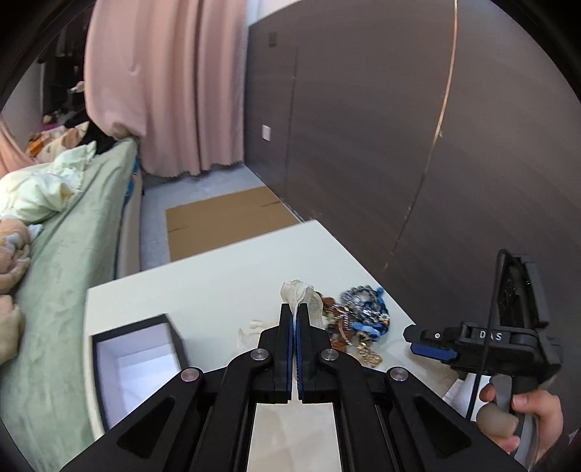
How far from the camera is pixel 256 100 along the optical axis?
1211mm

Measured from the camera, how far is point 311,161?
940mm

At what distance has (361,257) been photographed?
33.43 inches

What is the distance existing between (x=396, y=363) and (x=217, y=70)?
1.674 m

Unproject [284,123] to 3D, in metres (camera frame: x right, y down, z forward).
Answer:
(-0.039, -0.671, 1.029)

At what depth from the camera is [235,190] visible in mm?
1402

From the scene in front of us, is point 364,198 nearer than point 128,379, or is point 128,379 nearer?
point 128,379

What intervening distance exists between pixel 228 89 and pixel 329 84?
0.877 metres

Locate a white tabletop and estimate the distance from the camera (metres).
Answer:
[203,276], 0.309 metres

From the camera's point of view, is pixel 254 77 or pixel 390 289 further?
pixel 254 77

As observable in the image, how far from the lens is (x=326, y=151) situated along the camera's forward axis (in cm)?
83.2

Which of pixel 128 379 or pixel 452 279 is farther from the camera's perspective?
pixel 452 279

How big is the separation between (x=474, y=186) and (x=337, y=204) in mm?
555

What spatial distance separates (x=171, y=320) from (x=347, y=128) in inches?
30.48

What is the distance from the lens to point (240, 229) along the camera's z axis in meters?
1.099

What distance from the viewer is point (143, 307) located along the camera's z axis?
0.837 feet

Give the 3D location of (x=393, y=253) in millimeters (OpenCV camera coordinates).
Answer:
(339, 3, 695)

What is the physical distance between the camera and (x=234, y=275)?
1.035 ft
